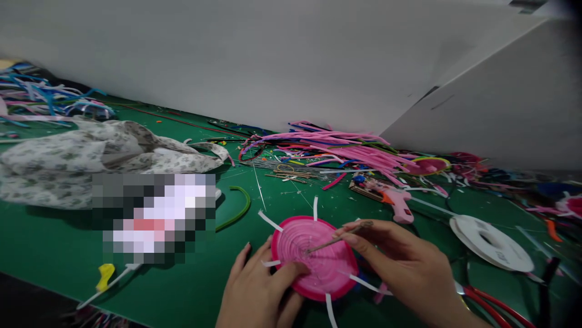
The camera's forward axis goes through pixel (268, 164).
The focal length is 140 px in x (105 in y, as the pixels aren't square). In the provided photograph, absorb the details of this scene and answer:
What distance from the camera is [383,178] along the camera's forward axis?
0.418 m

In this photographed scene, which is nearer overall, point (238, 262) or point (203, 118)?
point (238, 262)

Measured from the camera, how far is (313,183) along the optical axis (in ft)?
1.184

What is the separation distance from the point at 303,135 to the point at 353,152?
0.170 m

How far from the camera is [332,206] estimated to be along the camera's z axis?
0.316m

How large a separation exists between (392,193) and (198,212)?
413 millimetres

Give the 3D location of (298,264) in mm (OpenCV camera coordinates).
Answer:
(36, 160, 171)

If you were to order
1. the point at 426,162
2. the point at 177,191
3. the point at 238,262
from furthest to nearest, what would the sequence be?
the point at 426,162, the point at 177,191, the point at 238,262

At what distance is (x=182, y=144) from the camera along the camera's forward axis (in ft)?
1.137

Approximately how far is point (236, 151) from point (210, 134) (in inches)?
5.66

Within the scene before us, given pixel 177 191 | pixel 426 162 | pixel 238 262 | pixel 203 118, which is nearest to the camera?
pixel 238 262

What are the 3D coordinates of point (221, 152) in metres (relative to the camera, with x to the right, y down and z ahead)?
(-0.121, -0.042, 0.363)

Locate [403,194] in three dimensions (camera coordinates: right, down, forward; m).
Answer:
(0.306, 0.090, 0.322)

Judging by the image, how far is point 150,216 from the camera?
0.210 meters

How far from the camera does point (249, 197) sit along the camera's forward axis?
304 millimetres

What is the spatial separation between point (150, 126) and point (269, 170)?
18.21 inches

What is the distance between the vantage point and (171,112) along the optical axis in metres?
0.573

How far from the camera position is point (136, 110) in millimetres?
544

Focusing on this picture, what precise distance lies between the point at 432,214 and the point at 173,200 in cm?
55.0

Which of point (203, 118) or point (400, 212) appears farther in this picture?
point (203, 118)

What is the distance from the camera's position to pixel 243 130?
1.759 ft

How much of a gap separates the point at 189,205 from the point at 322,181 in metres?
0.308
